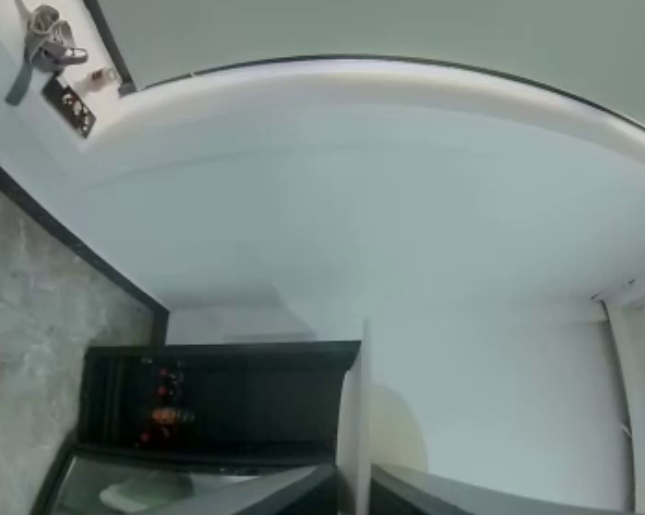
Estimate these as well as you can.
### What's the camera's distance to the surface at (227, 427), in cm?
It's roughly 87.7 centimeters from the lens.

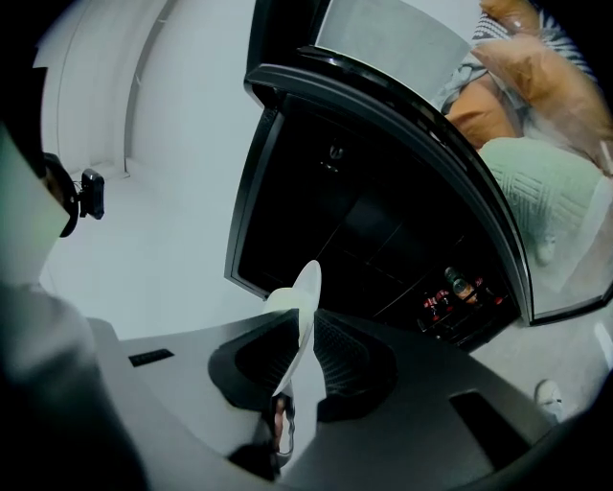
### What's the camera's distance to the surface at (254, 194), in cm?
It's roughly 18.9 centimeters from the lens.

